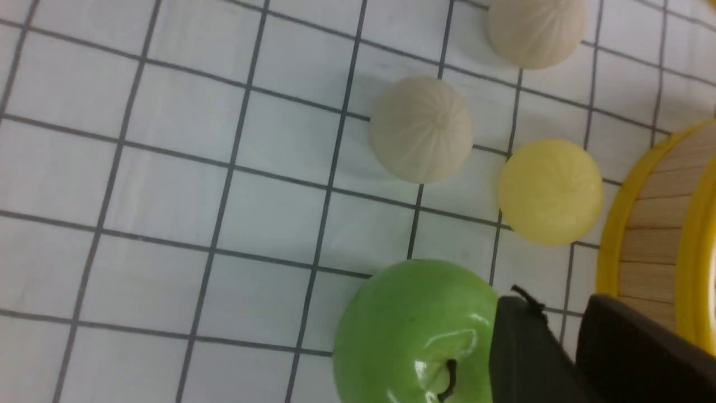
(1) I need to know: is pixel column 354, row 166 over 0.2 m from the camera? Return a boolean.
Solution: true
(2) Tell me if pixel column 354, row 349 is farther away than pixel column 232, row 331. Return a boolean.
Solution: false
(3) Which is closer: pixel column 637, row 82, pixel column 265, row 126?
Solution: pixel column 265, row 126
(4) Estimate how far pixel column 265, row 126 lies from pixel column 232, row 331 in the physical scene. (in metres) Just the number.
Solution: 0.097
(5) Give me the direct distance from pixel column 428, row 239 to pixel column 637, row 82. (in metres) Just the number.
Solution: 0.166
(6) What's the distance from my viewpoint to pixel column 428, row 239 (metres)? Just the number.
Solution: 0.260
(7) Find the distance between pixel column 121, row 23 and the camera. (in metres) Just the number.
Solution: 0.226
